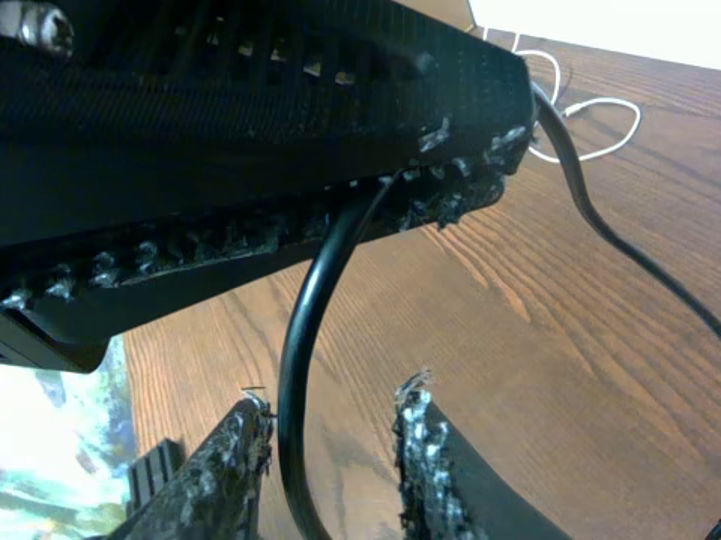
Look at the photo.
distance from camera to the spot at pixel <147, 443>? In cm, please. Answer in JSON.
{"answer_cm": 59.5}
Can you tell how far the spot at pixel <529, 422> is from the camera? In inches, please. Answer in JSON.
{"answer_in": 16.2}
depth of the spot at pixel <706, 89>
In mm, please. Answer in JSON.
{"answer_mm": 541}
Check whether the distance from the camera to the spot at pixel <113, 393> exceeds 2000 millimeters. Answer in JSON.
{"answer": false}
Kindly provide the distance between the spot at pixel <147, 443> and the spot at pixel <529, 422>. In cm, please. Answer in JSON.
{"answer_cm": 45.6}
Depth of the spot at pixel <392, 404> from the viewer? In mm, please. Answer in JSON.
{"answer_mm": 476}
